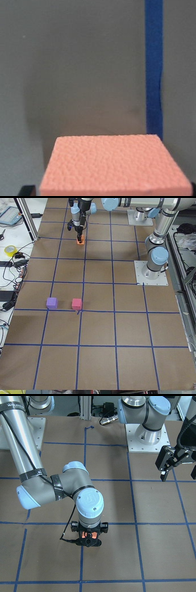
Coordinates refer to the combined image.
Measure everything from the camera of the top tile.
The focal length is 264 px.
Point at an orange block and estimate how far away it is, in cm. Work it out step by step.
Location: (116, 184)
Endpoints: (41, 183), (190, 183)
Size in the image = 190 − 41 = 149 px
True size ≈ 5.9 cm
Depth = focal length × true size / size in the image = 264 × 5.9 / 149 = 10.5 cm
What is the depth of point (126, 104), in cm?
15.7
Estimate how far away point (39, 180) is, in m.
0.166
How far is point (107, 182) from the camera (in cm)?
10.6
